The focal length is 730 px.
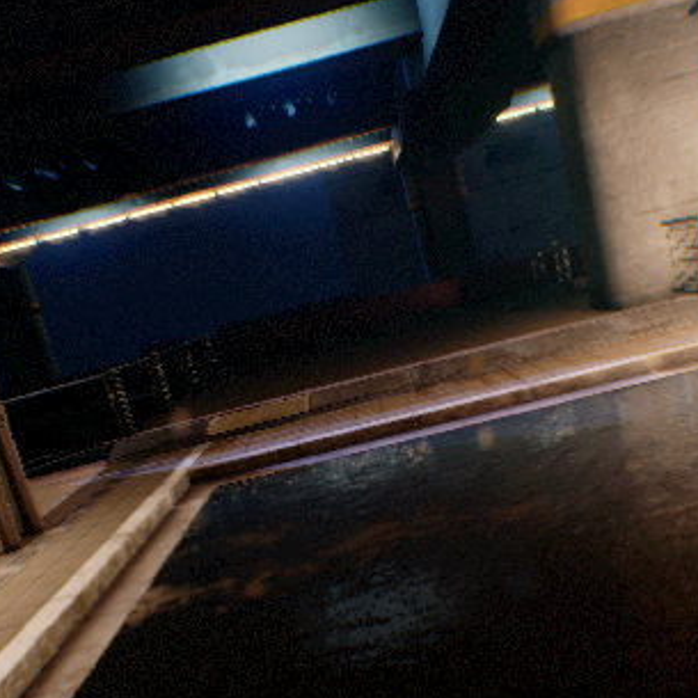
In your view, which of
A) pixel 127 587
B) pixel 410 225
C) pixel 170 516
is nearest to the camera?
pixel 127 587

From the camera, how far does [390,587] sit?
468 centimetres

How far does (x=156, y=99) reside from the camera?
21638 millimetres

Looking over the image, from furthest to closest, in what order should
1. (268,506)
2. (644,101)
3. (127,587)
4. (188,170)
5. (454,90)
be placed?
(188,170) > (454,90) > (644,101) > (268,506) > (127,587)

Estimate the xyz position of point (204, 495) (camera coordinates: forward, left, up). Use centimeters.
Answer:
(845, 169, -175)

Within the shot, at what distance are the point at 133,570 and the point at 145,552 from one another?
458 mm

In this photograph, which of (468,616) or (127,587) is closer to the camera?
(468,616)

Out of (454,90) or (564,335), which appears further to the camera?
(454,90)

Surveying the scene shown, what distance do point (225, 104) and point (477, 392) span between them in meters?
16.9

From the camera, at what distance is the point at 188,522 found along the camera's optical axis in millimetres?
7442

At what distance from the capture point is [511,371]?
10320mm

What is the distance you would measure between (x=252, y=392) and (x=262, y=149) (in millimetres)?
20762

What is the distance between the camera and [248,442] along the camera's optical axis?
10.0 metres

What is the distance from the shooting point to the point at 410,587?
4.60 m

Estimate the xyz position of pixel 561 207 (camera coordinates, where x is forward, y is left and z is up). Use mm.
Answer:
(53584, -15195, 9793)

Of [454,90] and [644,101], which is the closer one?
[644,101]

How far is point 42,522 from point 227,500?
201 cm

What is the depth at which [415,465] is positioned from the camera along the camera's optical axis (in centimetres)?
749

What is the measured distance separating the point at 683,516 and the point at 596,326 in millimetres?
7016

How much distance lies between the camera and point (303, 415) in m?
10.9

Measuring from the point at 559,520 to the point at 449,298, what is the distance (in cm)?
1691

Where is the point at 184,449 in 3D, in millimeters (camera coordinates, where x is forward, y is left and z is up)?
(10766, 2439, -1538)

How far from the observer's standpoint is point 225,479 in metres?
9.00
